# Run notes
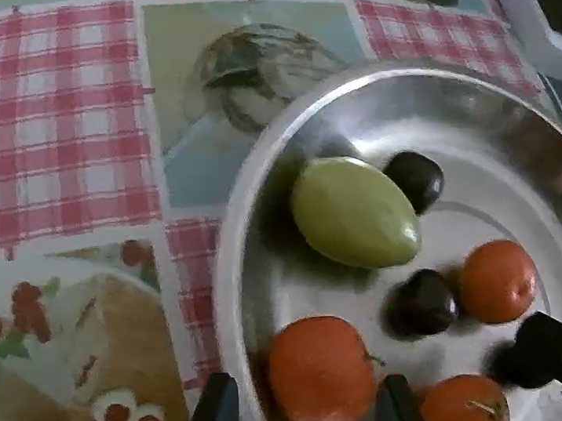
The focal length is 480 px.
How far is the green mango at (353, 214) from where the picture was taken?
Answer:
Close to 17.4 centimeters.
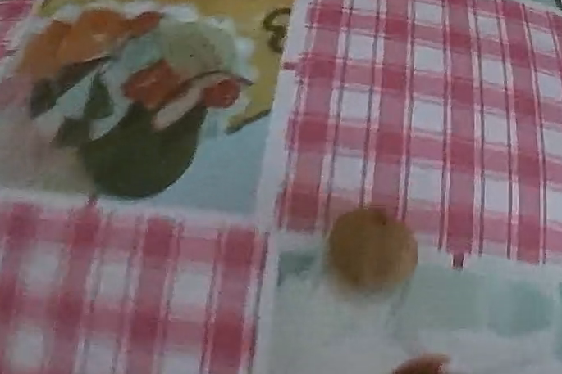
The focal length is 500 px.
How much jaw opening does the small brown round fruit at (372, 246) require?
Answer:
Around 2.7 centimeters across.
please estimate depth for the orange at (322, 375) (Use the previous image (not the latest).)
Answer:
About 15.1 centimeters from the camera.
